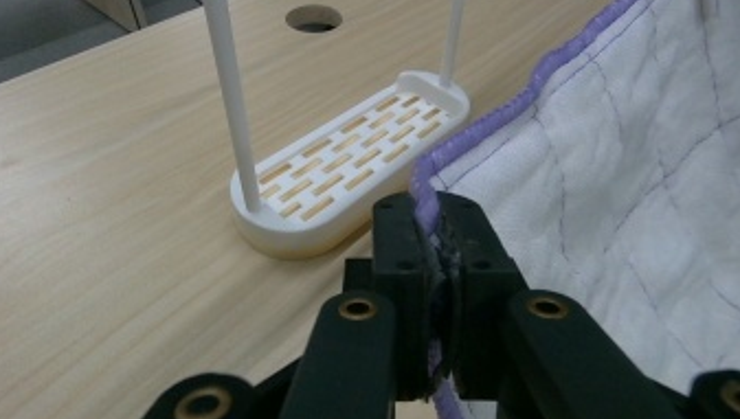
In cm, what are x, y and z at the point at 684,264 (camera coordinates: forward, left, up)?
(24.1, -16.3, -2.8)

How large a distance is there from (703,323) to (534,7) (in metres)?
0.33

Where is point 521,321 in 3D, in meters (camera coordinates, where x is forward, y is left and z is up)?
(0.067, -0.021, -0.016)

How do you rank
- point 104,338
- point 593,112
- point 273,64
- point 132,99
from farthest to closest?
point 273,64
point 132,99
point 104,338
point 593,112

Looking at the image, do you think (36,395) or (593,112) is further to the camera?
(36,395)

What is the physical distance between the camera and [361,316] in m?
0.07

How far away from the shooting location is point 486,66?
374mm

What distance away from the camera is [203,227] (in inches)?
10.26

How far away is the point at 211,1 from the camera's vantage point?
14.9 centimetres

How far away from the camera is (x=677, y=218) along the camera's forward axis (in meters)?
0.24

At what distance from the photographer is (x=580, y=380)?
55 millimetres

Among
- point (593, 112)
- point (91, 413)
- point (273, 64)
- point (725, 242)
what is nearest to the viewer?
point (593, 112)

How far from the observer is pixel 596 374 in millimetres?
56

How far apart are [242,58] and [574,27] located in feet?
0.96

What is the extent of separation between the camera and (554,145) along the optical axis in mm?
158

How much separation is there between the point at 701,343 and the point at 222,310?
226mm

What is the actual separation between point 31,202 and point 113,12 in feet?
5.11

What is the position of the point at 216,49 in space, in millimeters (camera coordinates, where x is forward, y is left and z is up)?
(163, 53, 55)

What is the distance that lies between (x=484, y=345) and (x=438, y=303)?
11mm

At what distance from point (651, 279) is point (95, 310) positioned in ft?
0.89

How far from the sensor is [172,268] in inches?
9.57

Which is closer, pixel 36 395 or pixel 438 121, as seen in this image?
pixel 36 395

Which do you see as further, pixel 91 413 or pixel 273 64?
pixel 273 64
